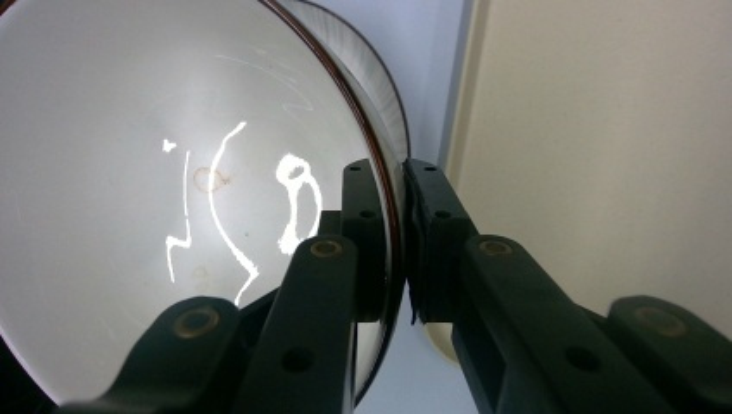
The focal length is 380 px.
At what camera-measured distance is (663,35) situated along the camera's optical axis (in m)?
0.18

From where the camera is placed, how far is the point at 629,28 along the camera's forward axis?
18.4 cm

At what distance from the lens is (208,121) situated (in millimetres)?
145

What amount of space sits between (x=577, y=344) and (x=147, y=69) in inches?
5.87

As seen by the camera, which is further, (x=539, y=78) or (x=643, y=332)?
(x=539, y=78)

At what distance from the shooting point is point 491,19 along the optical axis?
7.90 inches

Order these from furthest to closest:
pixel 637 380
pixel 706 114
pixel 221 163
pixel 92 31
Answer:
pixel 706 114
pixel 221 163
pixel 92 31
pixel 637 380

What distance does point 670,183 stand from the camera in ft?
0.62

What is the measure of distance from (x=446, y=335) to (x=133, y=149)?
194 millimetres

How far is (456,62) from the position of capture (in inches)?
8.35

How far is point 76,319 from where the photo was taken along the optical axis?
16.2 cm

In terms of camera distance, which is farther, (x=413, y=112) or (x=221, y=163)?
(x=413, y=112)

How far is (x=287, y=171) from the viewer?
0.482 ft

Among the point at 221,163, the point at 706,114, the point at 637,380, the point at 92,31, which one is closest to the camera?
the point at 637,380

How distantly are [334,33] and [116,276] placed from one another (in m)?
0.16

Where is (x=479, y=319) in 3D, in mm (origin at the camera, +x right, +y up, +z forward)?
(21, -21, 69)

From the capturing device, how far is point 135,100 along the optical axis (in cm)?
14.0

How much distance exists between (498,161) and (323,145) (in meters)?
0.12

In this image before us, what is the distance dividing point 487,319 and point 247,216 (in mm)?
120

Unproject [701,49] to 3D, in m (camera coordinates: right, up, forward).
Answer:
(0.160, 0.075, 0.177)

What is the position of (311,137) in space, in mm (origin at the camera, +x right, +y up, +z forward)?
(-19, 25, 135)

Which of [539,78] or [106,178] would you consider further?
[539,78]

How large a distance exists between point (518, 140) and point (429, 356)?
14.5 cm
